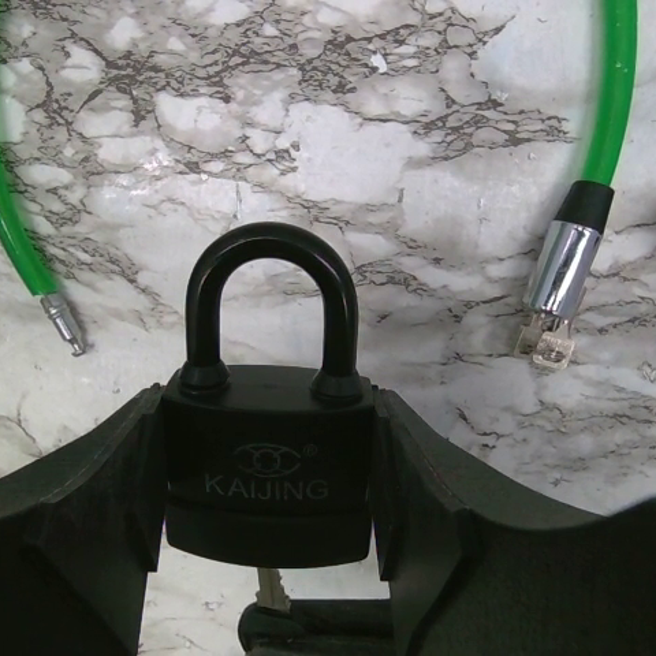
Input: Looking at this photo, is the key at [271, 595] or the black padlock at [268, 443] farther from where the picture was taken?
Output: It's the key.
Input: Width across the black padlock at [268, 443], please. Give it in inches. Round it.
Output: Maybe 2 inches.
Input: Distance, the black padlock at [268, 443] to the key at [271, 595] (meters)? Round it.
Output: They're about 0.07 meters apart.
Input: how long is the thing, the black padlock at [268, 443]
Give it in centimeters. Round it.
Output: About 9 centimeters.
